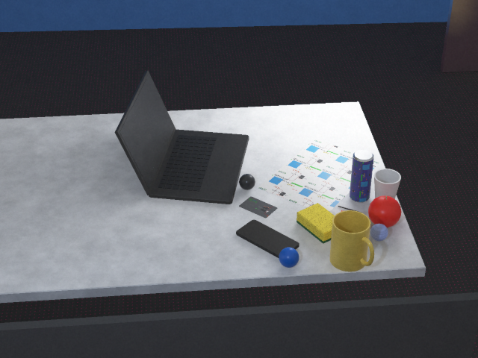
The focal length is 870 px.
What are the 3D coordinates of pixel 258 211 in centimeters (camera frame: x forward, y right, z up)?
(222.6, 4.9, -8.3)

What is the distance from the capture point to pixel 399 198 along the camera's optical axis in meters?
3.52

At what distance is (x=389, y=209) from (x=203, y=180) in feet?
1.66

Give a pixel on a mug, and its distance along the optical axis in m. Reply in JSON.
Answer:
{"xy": [350, 245], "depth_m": 1.989}

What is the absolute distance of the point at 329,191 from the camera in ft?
7.54

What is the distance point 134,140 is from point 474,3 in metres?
2.50

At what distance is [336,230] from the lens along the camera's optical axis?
1.99m

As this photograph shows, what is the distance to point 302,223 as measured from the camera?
7.112ft

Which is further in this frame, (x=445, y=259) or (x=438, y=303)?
(x=445, y=259)

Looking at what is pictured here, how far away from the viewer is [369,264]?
1998 mm

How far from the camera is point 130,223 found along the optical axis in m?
2.19

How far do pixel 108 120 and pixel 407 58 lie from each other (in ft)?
7.70

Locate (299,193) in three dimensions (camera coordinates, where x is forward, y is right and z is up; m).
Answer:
(2.290, 0.160, -0.038)

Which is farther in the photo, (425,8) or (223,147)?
(425,8)

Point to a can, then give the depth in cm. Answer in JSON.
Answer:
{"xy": [361, 176], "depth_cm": 220.5}

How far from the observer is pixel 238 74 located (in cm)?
438.2

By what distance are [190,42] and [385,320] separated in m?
3.20

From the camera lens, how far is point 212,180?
7.606 feet
